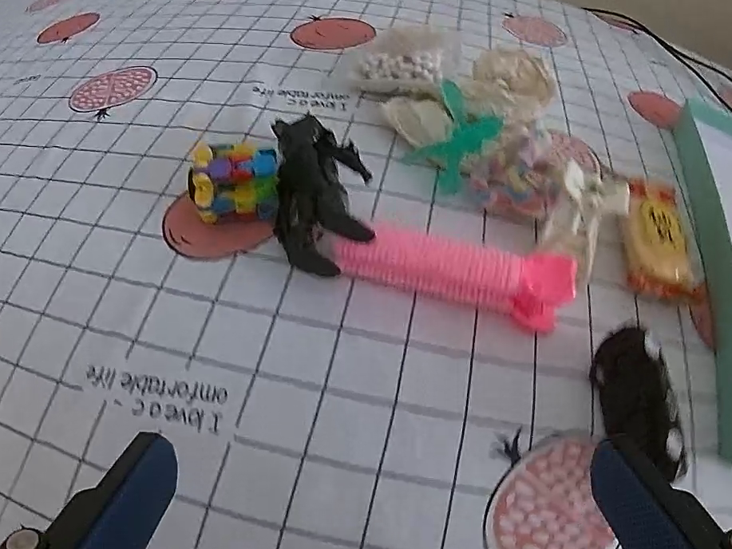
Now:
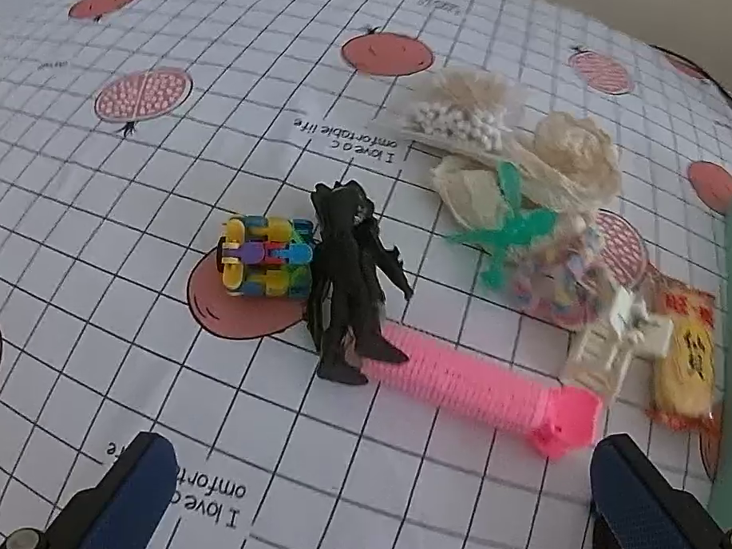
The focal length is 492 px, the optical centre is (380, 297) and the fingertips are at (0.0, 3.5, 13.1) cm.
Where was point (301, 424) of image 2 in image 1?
[279, 324]
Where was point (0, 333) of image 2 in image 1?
out of view
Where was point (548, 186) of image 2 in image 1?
[490, 99]
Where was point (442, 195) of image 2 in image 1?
[394, 125]
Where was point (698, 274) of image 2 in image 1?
[653, 176]
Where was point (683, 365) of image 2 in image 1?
[652, 234]
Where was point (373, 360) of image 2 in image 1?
[342, 240]
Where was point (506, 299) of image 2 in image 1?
[466, 199]
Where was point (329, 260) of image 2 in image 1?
[292, 175]
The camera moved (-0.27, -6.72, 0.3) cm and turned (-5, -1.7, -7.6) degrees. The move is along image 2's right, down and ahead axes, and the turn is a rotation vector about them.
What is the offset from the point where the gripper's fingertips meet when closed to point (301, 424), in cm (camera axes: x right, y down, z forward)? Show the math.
Same point in image 1: (279, 324)
Lens distortion: small
Corrected for the turn = (279, 324) rotated by (5, 1.7, 7.6) degrees = (294, 269)
Shift in y = 269 - 424 = -155 px
Pixels from centre = 269 - 297 = -28 px
Depth = (focal length · move down - pixels from centre · move ahead) / shift = (492 · (-6.72) - (-28) · 0.3) / (-155) = (-3306.24 - (-8.4)) / (-155) = -3297.84 / (-155) = 21.3 cm
Right of the camera ≈ -3.6 cm
Down from the camera ≈ 5.6 cm
From the fingertips = (right, down, depth) - fingertips = (-3.6, 5.6, 21.3) - (0.0, 3.5, 13.1) = (-3.6, 2.1, 8.2) cm
If I closed now, would that point be between the fingertips? no
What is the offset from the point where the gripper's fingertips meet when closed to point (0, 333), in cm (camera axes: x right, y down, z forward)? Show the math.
Same point in image 1: out of view, so can't triangulate
Estimated depth ≈ 20.3 cm
Right of the camera ≈ -20.2 cm
Down from the camera ≈ 1.9 cm
From the fingertips = (right, down, depth) - fingertips = (-20.2, 1.9, 20.3) - (0.0, 3.5, 13.1) = (-20.2, -1.6, 7.2) cm
If I closed now, would that point be between the fingertips? no
